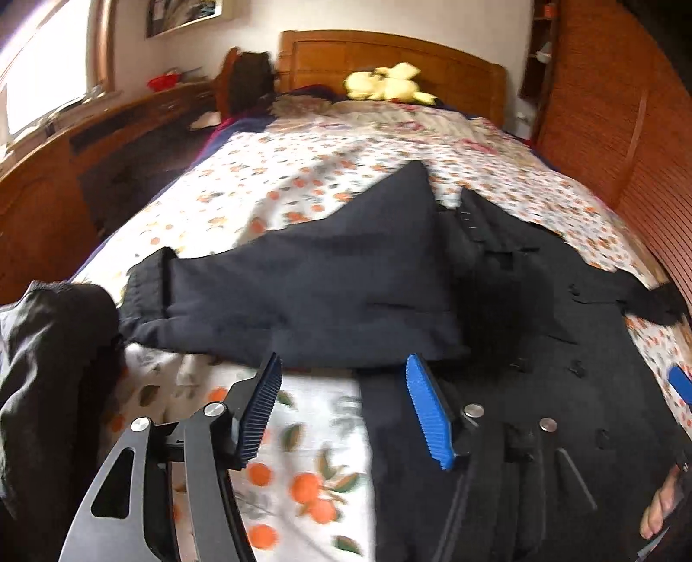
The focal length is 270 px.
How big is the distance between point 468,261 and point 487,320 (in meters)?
0.101

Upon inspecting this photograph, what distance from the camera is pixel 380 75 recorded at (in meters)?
1.136

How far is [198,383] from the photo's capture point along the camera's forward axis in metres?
0.195

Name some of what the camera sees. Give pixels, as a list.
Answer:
- wall [198,45]

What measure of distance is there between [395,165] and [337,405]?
0.565 m

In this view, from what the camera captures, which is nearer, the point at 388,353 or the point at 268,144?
the point at 388,353

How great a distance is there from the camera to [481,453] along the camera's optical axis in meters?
0.052

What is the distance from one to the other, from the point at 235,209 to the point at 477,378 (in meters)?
0.419

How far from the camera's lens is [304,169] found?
1.537 feet

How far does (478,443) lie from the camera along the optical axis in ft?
0.183

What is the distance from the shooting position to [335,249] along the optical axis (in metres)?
0.217

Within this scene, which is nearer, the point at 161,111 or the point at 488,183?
the point at 488,183

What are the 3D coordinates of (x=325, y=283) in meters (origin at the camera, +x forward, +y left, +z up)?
(0.213, 0.015, 0.006)

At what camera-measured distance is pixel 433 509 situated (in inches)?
5.26

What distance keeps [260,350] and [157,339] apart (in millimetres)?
111

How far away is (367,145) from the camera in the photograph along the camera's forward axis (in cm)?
69.0

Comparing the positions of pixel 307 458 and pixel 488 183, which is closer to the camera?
pixel 307 458

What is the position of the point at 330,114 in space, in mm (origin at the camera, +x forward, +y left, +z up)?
(1051, 66, 831)
